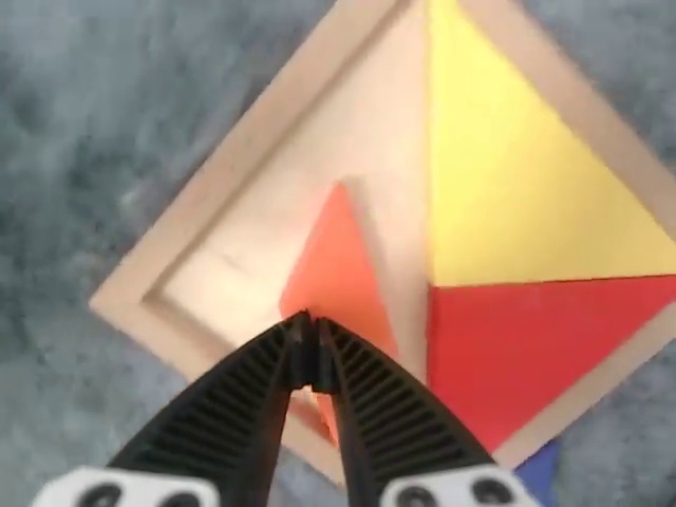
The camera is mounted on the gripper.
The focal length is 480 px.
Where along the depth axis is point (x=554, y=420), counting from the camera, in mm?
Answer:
133mm
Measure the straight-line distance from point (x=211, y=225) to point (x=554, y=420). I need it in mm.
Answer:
106mm
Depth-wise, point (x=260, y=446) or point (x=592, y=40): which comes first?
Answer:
point (x=260, y=446)
